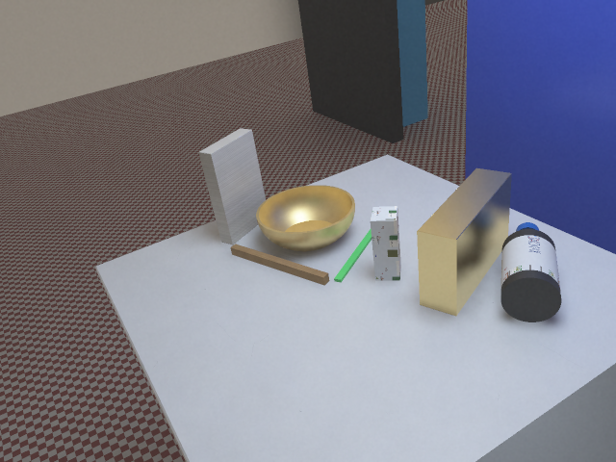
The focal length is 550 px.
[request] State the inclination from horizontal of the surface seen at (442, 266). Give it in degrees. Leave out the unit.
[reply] 90
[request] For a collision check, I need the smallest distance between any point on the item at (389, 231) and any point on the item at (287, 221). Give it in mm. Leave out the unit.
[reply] 65
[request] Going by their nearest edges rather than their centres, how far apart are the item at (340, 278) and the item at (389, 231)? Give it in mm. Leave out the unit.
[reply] 33
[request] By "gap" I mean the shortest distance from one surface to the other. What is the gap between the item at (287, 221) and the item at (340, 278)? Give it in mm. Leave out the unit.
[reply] 27
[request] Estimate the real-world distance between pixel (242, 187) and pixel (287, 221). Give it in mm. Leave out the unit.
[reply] 96
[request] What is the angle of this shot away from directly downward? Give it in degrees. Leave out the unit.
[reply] 60
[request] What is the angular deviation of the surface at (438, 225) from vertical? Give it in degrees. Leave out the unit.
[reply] 90
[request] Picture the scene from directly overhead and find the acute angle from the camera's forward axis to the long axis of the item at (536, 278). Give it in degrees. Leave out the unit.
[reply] 22
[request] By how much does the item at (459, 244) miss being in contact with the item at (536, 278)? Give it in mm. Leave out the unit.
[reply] 13
